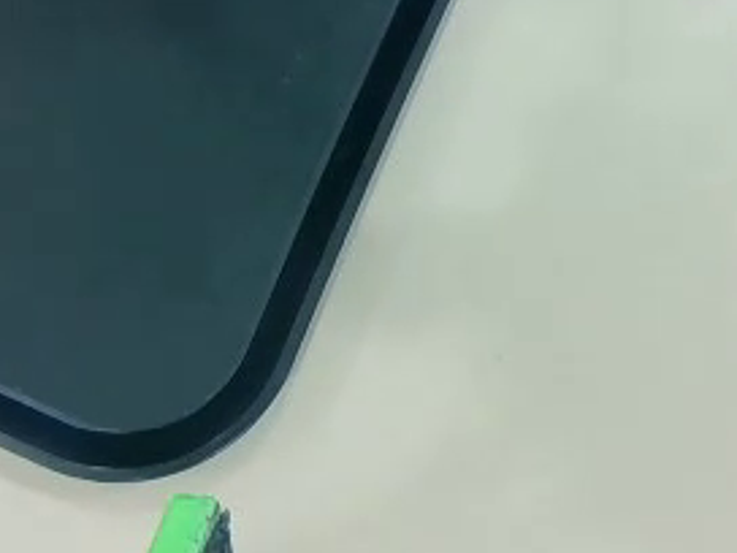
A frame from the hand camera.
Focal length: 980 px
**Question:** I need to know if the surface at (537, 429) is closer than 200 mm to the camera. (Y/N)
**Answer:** N

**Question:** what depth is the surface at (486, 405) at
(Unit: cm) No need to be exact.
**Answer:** 33 cm

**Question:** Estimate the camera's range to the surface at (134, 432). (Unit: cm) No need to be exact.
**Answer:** 31 cm

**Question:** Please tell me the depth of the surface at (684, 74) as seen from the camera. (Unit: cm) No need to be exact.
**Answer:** 35 cm

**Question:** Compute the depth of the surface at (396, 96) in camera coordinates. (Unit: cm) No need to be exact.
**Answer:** 32 cm

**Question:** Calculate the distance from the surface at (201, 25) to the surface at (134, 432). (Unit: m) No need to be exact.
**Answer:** 0.13 m

